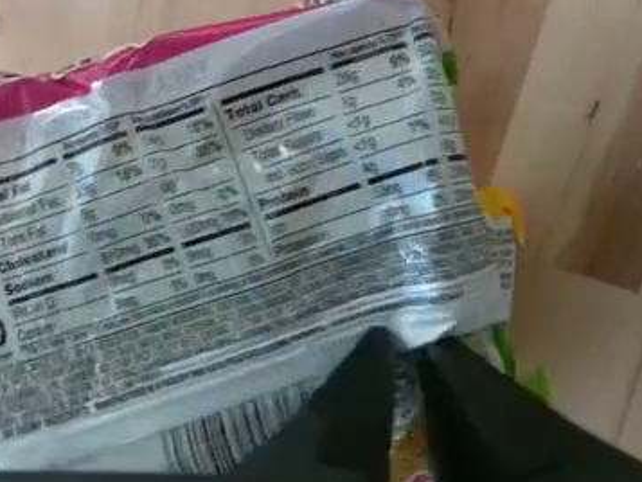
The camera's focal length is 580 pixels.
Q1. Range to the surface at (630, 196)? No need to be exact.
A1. Somewhere near 0.14 m.

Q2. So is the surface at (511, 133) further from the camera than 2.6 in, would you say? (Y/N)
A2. Y

